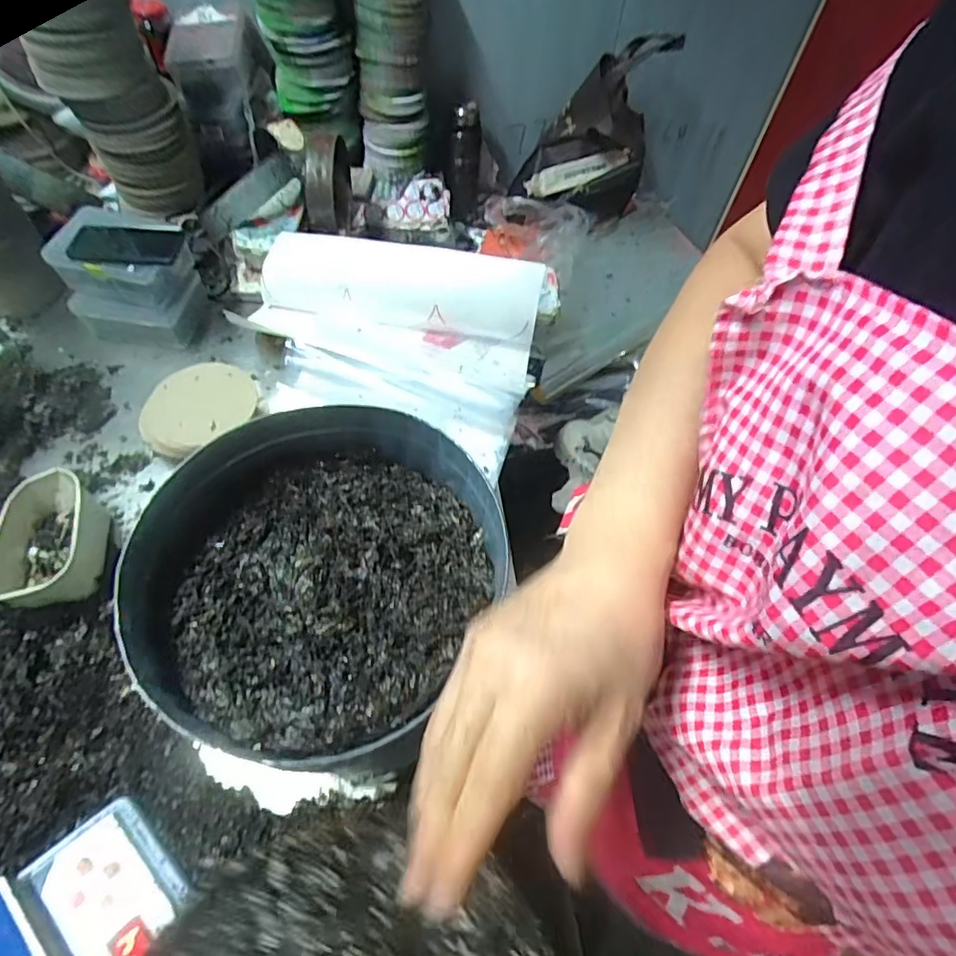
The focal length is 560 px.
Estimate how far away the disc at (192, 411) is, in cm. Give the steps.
Endpoints: (142, 438), (250, 375)
Real span ≈ 19.4 cm
Apparent span = √((250 - 142)² + (438 - 375)²) = 125 px
Depth = focal length × real span / apparent span = 560 × 19.4 / 125 = 86.9 cm
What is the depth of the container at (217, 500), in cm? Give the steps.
Endpoints: (114, 591), (507, 591)
Real span ≈ 25.2 cm
Apparent span = 507 - 114 = 393 px
Depth = focal length × real span / apparent span = 560 × 25.2 / 393 = 35.9 cm
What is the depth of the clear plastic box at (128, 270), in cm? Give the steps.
Endpoints: (44, 260), (194, 260)
Real span ≈ 24.8 cm
Apparent span = 194 - 44 = 150 px
Depth = focal length × real span / apparent span = 560 × 24.8 / 150 = 92.6 cm
